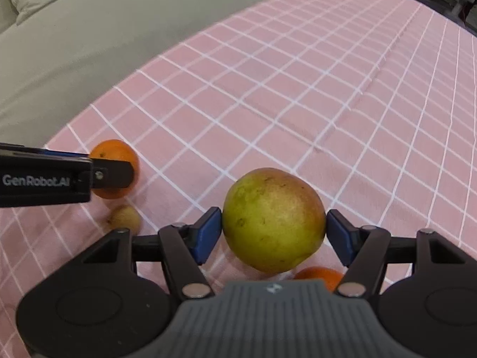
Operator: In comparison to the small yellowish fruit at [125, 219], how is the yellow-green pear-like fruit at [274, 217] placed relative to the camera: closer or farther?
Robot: closer
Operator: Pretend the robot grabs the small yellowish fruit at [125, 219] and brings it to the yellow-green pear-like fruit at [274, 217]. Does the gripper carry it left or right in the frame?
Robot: right
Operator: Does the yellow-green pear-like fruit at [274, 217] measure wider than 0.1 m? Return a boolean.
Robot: false
